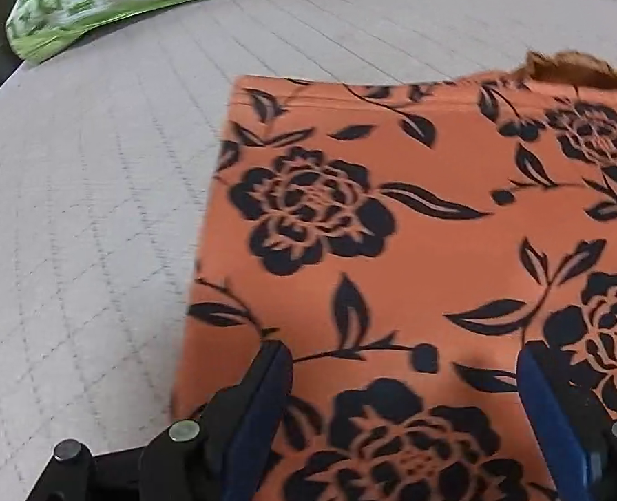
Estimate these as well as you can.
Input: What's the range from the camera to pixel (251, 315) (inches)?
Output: 6.7 in
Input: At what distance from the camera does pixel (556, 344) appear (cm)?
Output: 13.8 cm
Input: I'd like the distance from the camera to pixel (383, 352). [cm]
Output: 15.4 cm
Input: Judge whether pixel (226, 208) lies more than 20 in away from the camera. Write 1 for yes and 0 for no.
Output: 0
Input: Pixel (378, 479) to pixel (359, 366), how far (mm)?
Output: 44 mm
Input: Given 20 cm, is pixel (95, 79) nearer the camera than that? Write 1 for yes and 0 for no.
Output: 0
